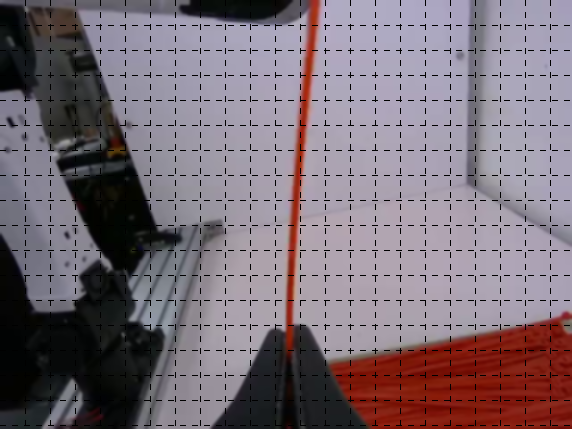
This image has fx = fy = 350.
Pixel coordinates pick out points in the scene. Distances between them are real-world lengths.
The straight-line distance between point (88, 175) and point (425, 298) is 157.1 centimetres.
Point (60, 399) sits 43.2 centimetres from the camera.
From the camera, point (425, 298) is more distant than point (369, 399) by 14.2 centimetres.
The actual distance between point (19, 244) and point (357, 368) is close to 38.1 centimetres.
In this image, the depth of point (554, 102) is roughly 58.7 centimetres.
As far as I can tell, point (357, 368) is 42.7 centimetres from the camera.
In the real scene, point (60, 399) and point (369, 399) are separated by 37.8 centimetres, point to point.
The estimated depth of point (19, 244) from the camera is 30.8 centimetres.
